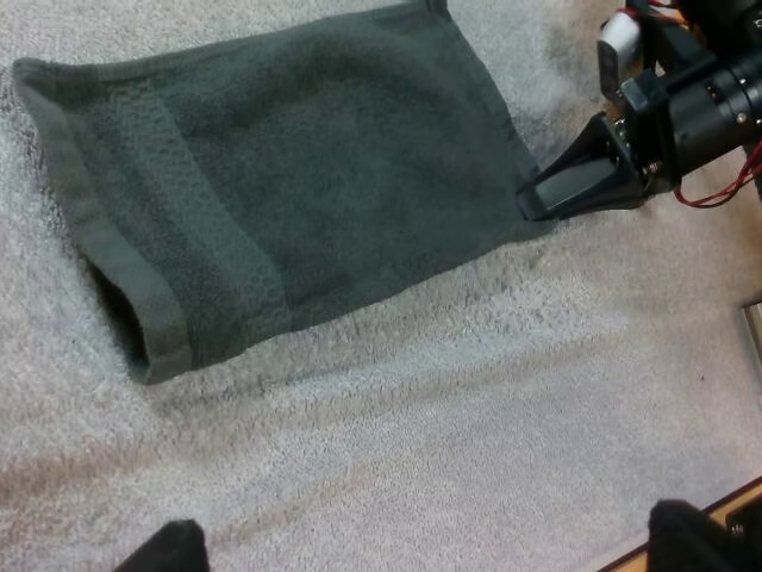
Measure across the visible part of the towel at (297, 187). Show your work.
Actual span ≈ 14.4 cm
Edge pixels: (241, 39), (346, 313)
Span in the image = √((346 − 241)² + (313 − 39)²) = 293 px
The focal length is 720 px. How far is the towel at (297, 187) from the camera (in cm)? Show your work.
Distance from the camera = focal length × actual span ÷ span in the image = 720 × 14.4 ÷ 293 = 35.4 cm
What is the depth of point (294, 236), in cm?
35.1
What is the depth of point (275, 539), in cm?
32.8
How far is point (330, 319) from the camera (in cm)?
36.0
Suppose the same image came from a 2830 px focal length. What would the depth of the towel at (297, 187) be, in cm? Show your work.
Distance from the camera = focal length × actual span ÷ span in the image = 2830 × 14.4 ÷ 293 = 139.1 cm
